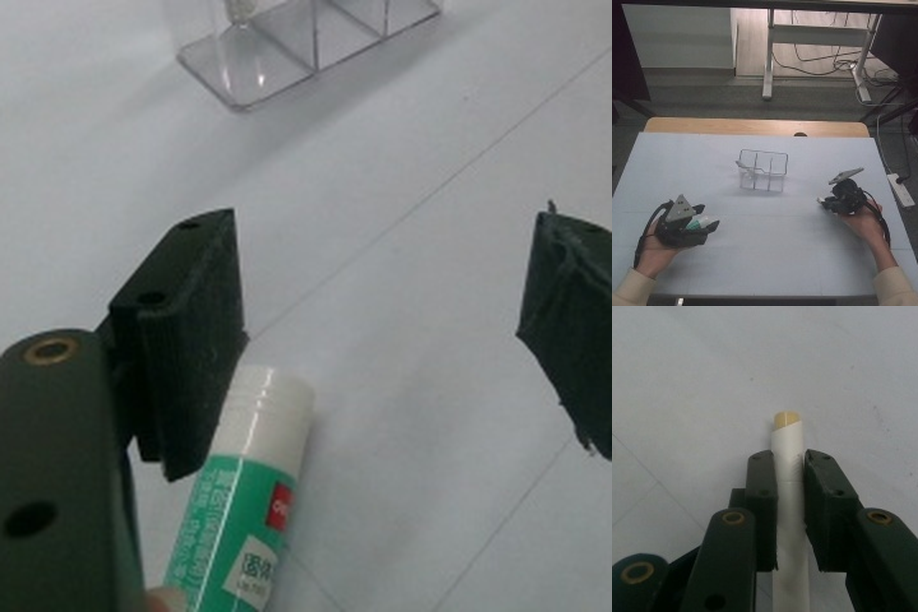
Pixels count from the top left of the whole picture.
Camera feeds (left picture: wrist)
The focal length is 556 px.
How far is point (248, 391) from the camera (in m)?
0.146
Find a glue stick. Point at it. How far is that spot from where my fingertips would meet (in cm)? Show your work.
Where the fingertips would meet: at (371, 282), depth ≈ 10.8 cm
Glue stick: at (245, 490), depth ≈ 13.1 cm
Forward = object depth − fingertip depth = 13.1 − 10.8 = 2.3 cm
Right of the fingertips ≈ -2.9 cm
Down from the fingertips ≈ 4.9 cm
Total distance = √(forward² + right² + down²) = √(2.3² + (-2.9)² + 4.9²) = 6.1 cm
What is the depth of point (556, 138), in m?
0.231
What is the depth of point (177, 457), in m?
0.085
